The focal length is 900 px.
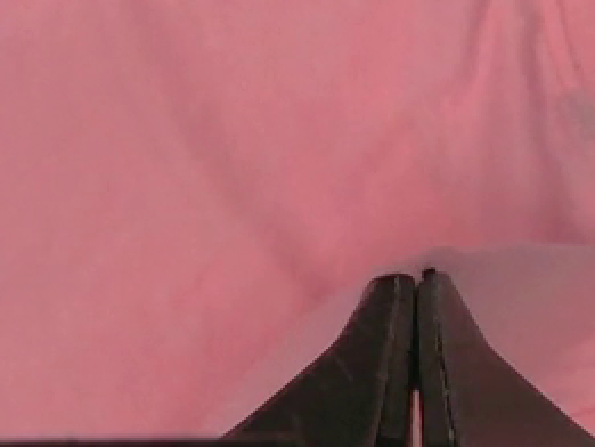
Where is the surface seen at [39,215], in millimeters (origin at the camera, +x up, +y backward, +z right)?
(3, -327, -88)

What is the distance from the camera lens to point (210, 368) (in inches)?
12.49

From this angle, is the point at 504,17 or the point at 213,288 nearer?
the point at 504,17

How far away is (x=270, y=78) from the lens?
311mm

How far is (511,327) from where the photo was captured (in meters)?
0.274

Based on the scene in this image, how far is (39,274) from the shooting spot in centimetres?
32.8

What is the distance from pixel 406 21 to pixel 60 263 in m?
0.146

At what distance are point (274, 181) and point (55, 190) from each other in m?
0.077

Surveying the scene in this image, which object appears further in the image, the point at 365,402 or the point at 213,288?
the point at 213,288

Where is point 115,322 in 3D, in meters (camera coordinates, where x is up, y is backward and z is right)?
(-0.034, -0.323, -0.062)

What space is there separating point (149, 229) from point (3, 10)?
0.093m

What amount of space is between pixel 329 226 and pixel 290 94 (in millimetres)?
47

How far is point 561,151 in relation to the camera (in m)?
0.294

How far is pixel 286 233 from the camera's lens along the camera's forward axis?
0.311 meters

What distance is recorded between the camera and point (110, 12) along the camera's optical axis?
32.1cm

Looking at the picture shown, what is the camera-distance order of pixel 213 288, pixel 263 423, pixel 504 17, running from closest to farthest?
pixel 263 423, pixel 504 17, pixel 213 288

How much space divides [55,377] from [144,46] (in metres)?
0.119

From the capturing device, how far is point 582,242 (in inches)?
11.54

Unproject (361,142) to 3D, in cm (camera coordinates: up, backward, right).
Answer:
(2.8, -30.6, 2.2)

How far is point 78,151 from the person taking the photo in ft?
1.063

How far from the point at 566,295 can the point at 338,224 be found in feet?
0.264

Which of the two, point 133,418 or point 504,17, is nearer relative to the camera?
point 504,17

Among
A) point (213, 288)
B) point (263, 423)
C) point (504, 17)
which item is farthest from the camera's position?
point (213, 288)
